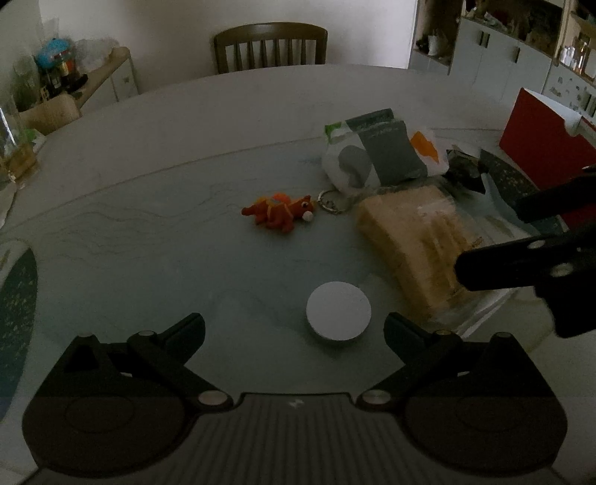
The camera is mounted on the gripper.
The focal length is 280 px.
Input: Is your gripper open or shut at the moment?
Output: Open
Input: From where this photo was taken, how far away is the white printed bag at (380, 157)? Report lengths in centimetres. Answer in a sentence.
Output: The scene depth at the white printed bag at (380, 157) is 21.2 cm.
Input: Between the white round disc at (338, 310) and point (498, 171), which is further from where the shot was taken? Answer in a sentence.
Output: Of point (498, 171) and the white round disc at (338, 310), the more remote from the camera is point (498, 171).
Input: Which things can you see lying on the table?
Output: A white round disc, an orange toy with a metal ring, a white printed packet, bread-like food in clear plastic, and a red box.
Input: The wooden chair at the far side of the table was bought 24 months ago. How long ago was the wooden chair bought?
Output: 24 months ago
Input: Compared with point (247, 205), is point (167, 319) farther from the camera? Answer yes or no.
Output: no
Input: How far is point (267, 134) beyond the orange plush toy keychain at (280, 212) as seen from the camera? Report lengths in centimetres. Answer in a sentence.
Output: With the orange plush toy keychain at (280, 212) set to zero depth, point (267, 134) sits at 9.7 cm.
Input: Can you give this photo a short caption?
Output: A gripper reaches over a dimly lit dining table scattered with snacks and small items.
